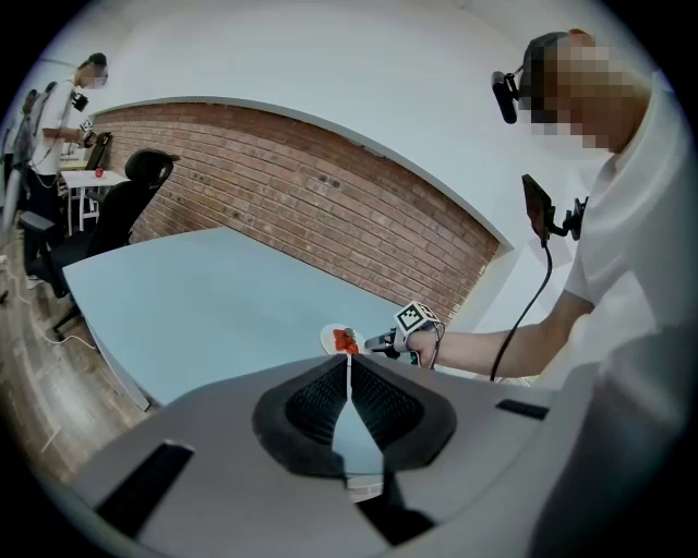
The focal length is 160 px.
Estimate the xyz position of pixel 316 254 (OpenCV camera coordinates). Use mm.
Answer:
(-172, -120, 850)

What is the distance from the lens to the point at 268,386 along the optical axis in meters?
0.063

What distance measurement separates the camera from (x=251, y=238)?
80.1cm

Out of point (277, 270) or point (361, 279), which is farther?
point (361, 279)

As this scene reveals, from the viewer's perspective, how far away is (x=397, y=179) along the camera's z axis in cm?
72.7

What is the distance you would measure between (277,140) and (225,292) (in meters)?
0.765

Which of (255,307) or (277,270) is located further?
(277,270)

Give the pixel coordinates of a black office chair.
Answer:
(140, 181)

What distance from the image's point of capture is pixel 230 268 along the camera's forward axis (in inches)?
19.55

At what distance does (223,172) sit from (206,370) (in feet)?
3.151

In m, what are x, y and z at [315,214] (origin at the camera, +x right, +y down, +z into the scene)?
(-0.169, -0.315, 0.781)

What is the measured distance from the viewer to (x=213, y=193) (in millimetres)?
698

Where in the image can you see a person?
(55, 113)

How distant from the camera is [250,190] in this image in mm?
717

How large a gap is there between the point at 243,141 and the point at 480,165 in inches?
46.74

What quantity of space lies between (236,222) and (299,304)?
2.103ft

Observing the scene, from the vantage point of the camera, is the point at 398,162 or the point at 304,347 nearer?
the point at 304,347

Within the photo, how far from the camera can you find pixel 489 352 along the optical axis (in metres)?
0.255

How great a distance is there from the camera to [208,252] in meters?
0.501
